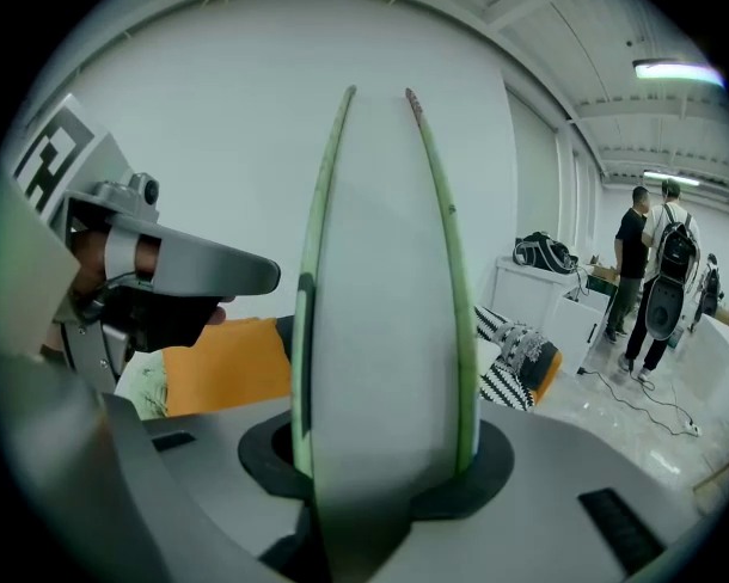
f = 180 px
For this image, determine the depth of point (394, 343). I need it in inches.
Somewhere near 2.7 inches.
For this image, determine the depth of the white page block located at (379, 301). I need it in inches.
Somewhere near 2.9 inches.
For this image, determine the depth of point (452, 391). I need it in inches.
Somewhere near 2.4 inches.
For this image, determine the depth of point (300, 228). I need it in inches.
Somewhere near 29.9 inches.
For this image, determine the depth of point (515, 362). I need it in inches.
Somewhere near 25.5 inches.
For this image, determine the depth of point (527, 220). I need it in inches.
Somewhere near 55.8 inches.
